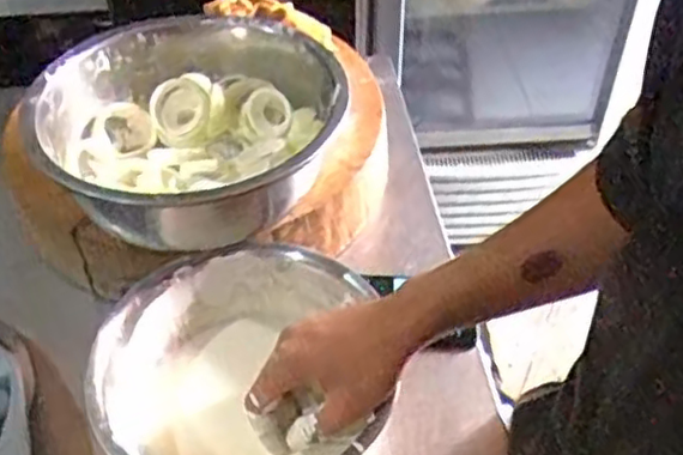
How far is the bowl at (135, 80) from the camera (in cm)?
72.6
